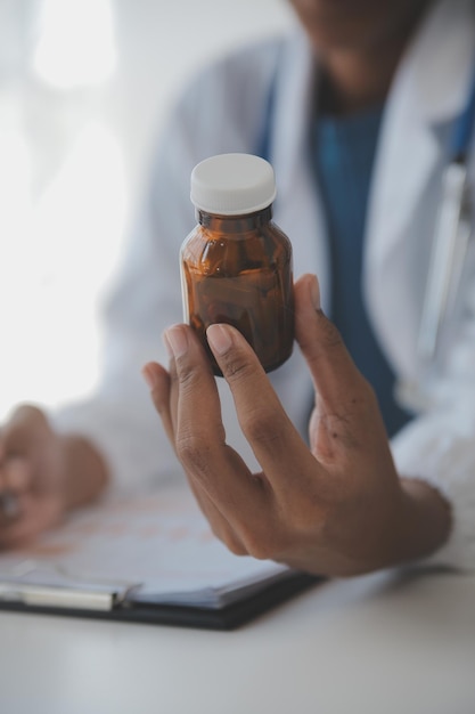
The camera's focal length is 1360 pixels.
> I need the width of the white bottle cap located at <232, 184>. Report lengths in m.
about 0.037 m
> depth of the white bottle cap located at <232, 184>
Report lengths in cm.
about 59.9 cm
